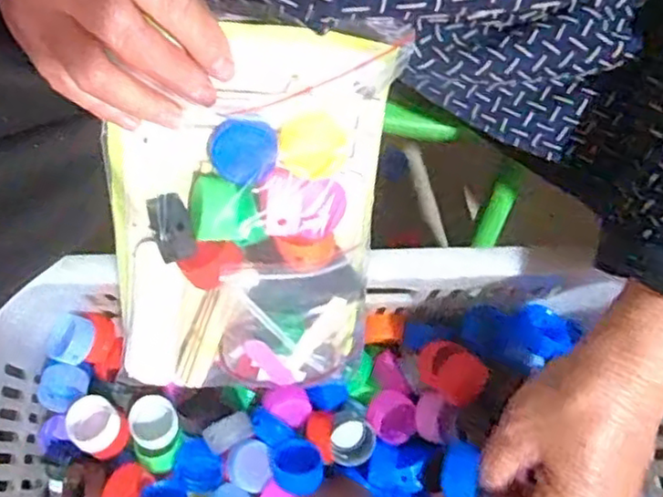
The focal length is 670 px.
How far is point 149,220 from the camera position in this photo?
0.346 meters

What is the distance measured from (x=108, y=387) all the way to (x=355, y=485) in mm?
183

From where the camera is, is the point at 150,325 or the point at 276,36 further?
the point at 150,325

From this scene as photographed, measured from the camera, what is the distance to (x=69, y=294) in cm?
41.5

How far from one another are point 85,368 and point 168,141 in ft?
0.656

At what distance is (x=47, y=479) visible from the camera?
45.2 centimetres

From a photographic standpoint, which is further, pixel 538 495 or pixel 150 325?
pixel 150 325

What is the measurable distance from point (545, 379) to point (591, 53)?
15.8 cm

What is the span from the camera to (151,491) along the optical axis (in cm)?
43.5

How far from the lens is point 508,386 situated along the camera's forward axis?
1.506 feet

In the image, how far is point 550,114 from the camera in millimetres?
368

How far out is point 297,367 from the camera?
0.395m

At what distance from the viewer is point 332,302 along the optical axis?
1.223ft

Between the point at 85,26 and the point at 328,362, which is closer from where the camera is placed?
the point at 85,26

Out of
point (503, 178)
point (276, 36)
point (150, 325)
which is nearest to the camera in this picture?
point (276, 36)

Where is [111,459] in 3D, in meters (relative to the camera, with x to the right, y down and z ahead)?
(-0.147, 0.140, 0.442)

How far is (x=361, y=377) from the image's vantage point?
47.8 centimetres

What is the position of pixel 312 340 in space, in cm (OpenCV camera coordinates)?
(-1.2, 5.2, 38.4)

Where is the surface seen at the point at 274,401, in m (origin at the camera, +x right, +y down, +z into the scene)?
(-0.041, 0.103, 0.462)

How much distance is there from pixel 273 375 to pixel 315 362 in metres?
0.027

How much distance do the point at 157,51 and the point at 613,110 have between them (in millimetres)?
240

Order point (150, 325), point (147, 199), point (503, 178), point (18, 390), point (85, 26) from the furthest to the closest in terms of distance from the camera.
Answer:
point (503, 178) > point (18, 390) > point (150, 325) > point (147, 199) > point (85, 26)

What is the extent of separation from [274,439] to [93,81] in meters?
0.275
